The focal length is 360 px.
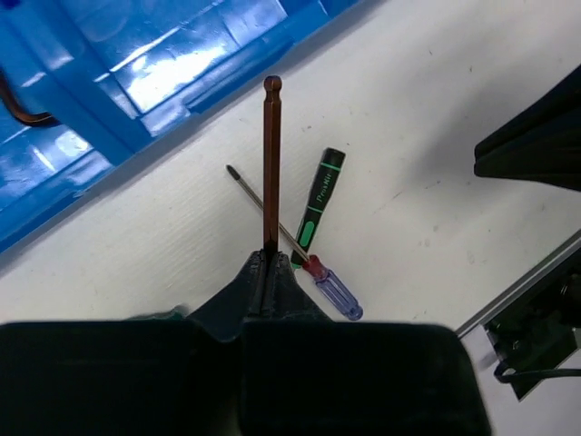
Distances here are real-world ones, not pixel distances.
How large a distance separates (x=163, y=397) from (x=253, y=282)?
0.074 m

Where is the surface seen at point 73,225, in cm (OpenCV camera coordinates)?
(-14.8, 0.3, 24.9)

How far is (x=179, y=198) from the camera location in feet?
0.864

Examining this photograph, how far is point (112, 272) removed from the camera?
26.2 cm

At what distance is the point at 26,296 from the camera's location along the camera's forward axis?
25.0cm

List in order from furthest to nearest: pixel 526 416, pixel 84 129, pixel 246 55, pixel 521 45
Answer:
pixel 526 416
pixel 521 45
pixel 246 55
pixel 84 129

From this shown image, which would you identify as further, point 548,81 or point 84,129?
point 548,81

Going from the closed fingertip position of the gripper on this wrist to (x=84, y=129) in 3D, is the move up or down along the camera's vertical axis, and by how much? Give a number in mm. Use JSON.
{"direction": "up", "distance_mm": 60}

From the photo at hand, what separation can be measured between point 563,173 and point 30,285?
0.337 metres

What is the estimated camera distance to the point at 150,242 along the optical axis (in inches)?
10.40

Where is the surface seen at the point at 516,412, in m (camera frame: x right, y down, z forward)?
(0.263, 0.216, 0.398)

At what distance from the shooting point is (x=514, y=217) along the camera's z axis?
0.344 meters

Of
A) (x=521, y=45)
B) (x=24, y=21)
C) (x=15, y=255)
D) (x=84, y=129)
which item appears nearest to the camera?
(x=24, y=21)

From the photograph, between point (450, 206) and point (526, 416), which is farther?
point (526, 416)

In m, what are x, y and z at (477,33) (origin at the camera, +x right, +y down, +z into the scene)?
(0.164, -0.159, 0.298)

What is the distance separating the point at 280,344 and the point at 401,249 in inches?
12.00

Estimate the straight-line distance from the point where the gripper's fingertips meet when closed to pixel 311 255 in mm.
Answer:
141

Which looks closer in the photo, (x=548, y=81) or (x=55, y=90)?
(x=55, y=90)

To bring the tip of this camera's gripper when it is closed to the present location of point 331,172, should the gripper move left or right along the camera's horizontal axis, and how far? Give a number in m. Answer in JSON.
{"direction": "right", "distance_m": 0.042}

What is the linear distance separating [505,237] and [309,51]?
0.257 meters

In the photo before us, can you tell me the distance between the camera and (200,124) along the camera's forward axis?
0.258 meters

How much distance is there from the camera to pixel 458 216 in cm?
32.7

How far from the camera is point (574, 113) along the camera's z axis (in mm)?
156

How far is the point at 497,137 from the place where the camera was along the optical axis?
0.189 m

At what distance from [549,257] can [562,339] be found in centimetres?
9.9

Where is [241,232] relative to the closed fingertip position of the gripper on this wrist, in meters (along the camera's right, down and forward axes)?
(-0.028, -0.008, 0.130)

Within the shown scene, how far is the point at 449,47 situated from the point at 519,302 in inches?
10.12
